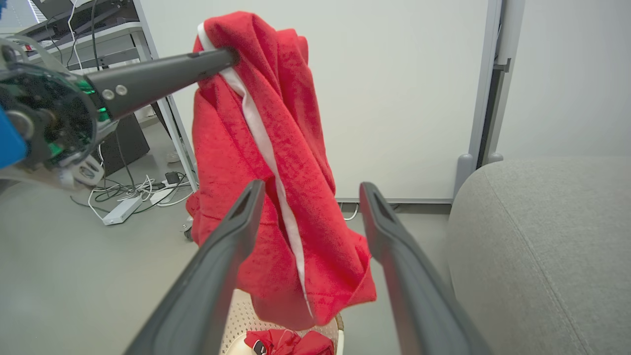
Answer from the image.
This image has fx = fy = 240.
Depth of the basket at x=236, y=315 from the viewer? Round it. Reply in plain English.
Roughly 52 centimeters from the viewpoint.

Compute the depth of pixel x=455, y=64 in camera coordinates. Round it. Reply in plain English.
Its depth is about 61 centimeters.

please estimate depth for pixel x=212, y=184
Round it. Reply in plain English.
Its depth is about 14 centimeters.

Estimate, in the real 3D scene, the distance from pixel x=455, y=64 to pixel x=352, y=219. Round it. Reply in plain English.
About 58 centimeters.

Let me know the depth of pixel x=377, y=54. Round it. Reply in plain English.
Its depth is about 64 centimeters.

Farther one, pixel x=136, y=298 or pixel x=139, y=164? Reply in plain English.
It would be pixel x=139, y=164.

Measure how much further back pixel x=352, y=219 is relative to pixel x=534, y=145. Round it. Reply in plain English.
Looks like 23 centimeters.

